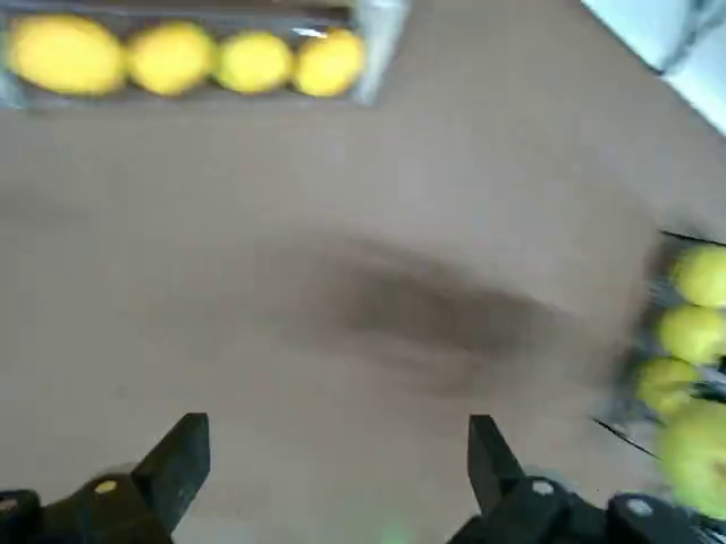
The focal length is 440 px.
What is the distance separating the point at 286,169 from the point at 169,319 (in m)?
0.220

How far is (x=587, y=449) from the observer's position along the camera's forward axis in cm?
88.8

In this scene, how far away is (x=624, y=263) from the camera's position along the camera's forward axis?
771mm

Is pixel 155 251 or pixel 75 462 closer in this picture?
pixel 155 251

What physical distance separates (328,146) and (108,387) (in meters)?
0.379

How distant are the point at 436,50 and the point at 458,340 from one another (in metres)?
0.406

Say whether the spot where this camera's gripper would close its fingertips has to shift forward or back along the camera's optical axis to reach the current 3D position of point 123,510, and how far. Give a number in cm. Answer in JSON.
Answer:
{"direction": "back", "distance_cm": 6.7}

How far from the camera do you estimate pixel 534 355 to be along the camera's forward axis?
0.752 m

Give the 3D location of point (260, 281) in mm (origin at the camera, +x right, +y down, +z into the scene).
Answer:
(-127, 4, 536)

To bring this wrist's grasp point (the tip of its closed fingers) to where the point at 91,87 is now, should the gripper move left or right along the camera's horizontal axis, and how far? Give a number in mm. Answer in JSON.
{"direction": "left", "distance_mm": 231}

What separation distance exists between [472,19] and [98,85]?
427 millimetres

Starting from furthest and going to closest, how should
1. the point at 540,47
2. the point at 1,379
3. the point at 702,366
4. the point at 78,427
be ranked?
the point at 702,366
the point at 540,47
the point at 78,427
the point at 1,379

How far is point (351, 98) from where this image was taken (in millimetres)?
511

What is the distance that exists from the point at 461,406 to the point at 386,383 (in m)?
0.154

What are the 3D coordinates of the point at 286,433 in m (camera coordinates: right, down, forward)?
(-0.110, 0.217, 0.613)

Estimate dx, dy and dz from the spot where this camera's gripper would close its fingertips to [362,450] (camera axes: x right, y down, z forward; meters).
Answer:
(0.004, 0.213, 0.516)

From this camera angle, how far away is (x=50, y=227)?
439mm

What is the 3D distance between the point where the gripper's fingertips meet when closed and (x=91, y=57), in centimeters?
38.8

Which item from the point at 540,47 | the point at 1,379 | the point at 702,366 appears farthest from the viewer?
the point at 702,366

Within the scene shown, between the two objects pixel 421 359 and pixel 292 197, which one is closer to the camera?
pixel 292 197

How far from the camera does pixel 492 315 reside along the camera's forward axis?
2.267ft

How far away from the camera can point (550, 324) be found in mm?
745

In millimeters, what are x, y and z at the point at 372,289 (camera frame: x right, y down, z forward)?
(10, 15, 597)

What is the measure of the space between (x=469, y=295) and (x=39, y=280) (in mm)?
536

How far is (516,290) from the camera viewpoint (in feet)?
2.279

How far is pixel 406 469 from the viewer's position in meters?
0.717

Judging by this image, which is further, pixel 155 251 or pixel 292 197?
pixel 292 197
